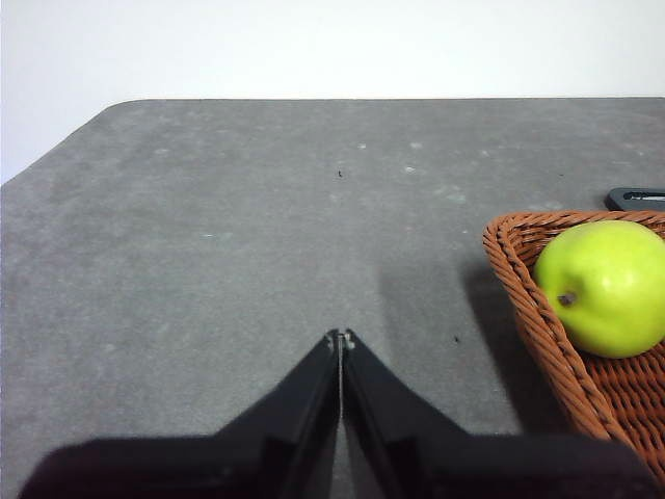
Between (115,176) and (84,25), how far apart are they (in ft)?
1.048

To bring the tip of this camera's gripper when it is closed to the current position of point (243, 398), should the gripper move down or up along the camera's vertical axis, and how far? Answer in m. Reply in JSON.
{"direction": "down", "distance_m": 0.055}

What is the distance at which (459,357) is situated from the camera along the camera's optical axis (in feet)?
0.937

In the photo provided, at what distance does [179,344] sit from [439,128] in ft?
1.513

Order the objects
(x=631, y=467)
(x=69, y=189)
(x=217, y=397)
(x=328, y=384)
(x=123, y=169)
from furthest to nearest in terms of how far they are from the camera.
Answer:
1. (x=123, y=169)
2. (x=69, y=189)
3. (x=217, y=397)
4. (x=328, y=384)
5. (x=631, y=467)

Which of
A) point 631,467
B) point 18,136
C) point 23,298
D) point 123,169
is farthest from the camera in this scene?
point 18,136

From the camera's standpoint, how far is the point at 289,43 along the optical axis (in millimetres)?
690

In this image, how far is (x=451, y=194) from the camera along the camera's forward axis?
18.32 inches

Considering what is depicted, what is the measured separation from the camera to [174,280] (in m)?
0.349

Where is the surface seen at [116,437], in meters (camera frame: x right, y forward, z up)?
(-0.113, 0.239, -0.094)

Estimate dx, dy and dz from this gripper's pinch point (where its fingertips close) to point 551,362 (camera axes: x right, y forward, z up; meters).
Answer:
(0.091, 0.071, -0.021)

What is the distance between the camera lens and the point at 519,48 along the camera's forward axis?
0.704m

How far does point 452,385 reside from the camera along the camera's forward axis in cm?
26.8

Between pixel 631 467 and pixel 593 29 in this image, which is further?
pixel 593 29

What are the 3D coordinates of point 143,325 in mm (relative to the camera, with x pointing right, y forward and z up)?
(-127, 307, -49)

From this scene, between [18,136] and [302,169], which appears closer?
[302,169]

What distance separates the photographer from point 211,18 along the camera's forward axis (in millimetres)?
670

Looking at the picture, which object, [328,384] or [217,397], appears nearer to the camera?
[328,384]

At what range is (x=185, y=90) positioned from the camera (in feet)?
2.374

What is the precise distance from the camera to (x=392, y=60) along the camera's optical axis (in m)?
0.707

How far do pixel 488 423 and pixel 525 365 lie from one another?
0.051 metres

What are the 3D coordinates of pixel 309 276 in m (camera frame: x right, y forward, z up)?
(-0.023, 0.353, -0.019)

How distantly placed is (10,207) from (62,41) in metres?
0.363

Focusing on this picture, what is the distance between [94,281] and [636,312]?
0.344m

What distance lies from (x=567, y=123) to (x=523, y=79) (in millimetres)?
127

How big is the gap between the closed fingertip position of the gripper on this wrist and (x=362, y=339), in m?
0.167

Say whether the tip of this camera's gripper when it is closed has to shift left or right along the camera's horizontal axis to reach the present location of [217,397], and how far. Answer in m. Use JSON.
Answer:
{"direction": "left", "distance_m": 0.067}
